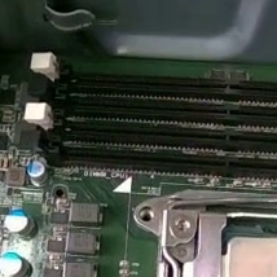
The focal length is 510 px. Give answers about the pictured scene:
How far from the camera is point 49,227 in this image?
180 mm

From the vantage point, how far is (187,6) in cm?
18.5

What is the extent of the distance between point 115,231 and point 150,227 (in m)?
0.013

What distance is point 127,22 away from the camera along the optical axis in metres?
0.196

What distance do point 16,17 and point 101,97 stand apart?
43 millimetres

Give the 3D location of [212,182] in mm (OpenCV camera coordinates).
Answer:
(27, 16, 186)

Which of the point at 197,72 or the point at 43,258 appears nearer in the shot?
the point at 43,258

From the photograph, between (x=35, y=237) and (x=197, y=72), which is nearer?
(x=35, y=237)

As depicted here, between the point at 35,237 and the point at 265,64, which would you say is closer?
the point at 35,237

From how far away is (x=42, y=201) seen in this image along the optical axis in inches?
7.26

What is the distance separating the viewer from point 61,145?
18.3 cm

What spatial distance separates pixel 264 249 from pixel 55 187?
0.252 ft

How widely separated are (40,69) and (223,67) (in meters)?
0.070

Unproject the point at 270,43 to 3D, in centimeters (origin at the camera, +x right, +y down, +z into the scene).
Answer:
(4.8, -3.5, 19.4)

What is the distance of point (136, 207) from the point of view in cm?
18.2

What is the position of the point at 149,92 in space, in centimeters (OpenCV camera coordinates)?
(0.4, -1.7, 19.8)

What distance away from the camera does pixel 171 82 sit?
198mm

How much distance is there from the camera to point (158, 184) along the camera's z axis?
0.186 metres

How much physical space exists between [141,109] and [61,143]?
3.3cm

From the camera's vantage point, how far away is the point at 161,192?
7.29 inches

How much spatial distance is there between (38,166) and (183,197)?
0.173ft
